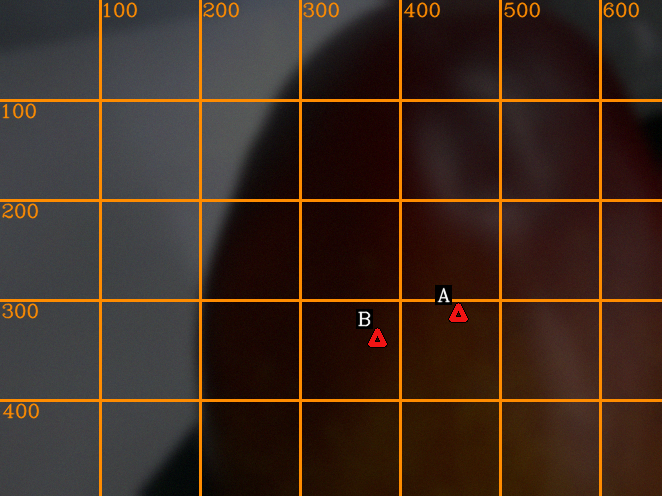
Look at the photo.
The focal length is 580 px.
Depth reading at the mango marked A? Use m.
approximately 0.059 m
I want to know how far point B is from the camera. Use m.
approximately 0.060 m
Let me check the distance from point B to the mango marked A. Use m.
approximately 0.009 m
